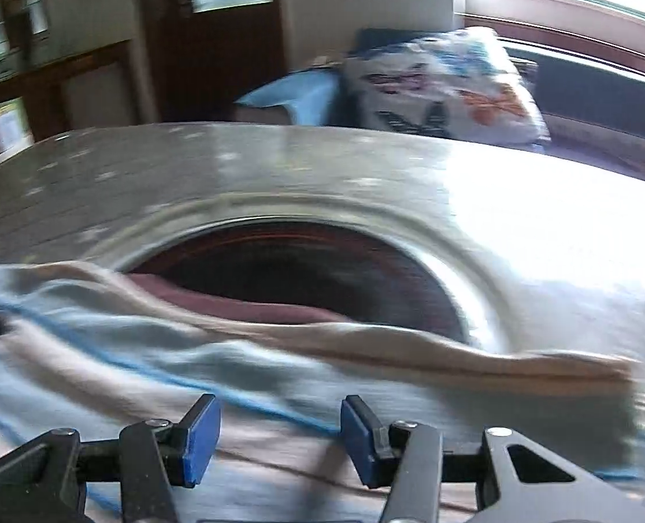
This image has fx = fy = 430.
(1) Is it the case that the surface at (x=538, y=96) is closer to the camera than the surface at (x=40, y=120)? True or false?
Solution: true
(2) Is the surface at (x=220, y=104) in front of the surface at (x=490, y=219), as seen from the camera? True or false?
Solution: false
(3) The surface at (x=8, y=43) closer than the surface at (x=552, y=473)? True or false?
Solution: false
